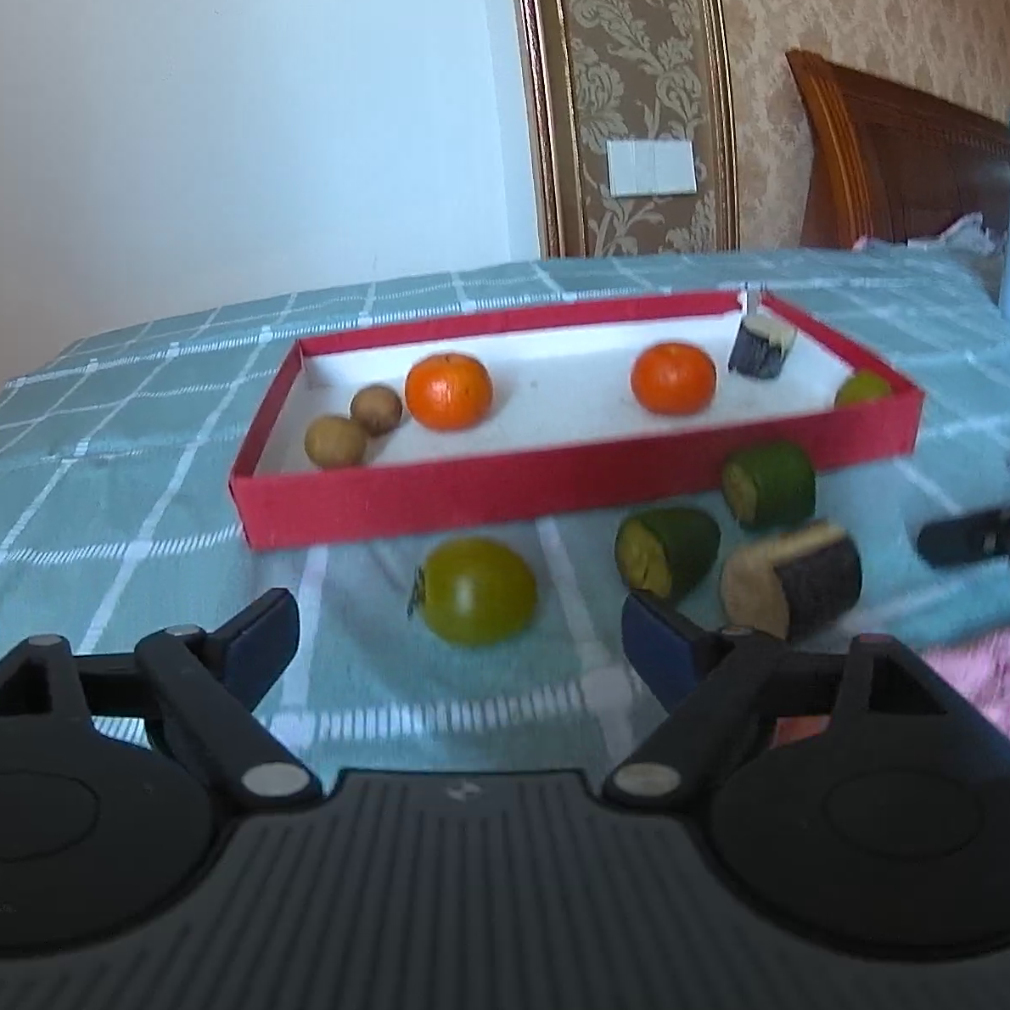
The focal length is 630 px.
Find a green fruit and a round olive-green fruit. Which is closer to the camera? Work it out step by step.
Green fruit: pixel (861, 389), depth ≈ 26.3 cm
Round olive-green fruit: pixel (474, 591), depth ≈ 17.9 cm
Compare the depths: 17.9 < 26.3
Answer: round olive-green fruit
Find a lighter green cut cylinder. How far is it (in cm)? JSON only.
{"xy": [769, 485], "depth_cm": 21.4}
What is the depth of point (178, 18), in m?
0.68
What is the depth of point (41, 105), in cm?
64.9
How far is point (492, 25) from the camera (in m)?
0.82
